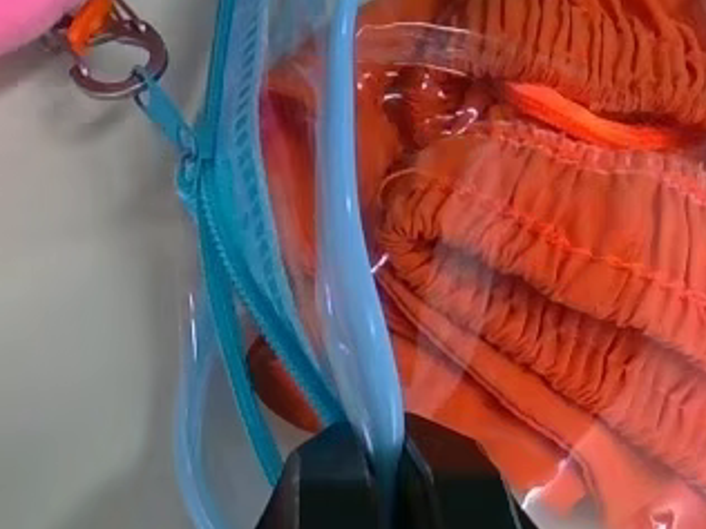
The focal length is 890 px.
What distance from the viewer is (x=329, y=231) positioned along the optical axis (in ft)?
0.306

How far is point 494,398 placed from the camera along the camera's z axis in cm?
12.1

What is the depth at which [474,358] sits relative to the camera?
12.1 cm

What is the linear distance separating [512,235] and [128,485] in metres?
0.063

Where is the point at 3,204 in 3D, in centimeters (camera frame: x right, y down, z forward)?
(-5.3, -0.9, 13.2)

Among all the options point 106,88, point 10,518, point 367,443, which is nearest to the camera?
point 367,443

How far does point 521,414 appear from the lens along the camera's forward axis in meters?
0.121

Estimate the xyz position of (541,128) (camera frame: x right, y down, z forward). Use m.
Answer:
(0.026, -0.019, 0.130)

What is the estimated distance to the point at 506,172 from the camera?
125mm

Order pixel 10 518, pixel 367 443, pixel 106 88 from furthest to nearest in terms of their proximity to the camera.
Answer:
pixel 106 88, pixel 10 518, pixel 367 443

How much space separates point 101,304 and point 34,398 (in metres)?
0.018

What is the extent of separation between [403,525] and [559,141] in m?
0.070

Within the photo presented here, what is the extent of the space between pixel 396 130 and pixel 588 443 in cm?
5.2

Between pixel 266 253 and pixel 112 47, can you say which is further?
pixel 112 47

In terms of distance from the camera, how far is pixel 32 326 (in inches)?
4.94

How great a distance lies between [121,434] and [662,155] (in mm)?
86

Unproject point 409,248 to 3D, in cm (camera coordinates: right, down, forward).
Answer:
(0.8, -0.2, 12.1)

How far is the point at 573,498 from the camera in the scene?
4.94 inches

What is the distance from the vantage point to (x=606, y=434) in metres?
0.123

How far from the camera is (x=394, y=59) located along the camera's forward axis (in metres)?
0.134

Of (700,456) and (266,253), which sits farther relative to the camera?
(700,456)

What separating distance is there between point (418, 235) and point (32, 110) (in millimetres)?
65

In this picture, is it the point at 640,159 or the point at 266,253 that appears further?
the point at 640,159
